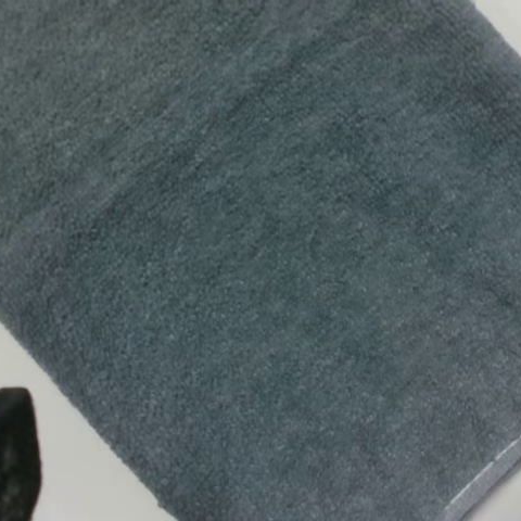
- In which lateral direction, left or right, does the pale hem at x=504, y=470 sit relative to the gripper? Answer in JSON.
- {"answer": "right"}
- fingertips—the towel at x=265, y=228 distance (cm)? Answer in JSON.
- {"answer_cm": 8.6}
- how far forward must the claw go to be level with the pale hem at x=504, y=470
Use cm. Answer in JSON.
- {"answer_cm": 5.5}
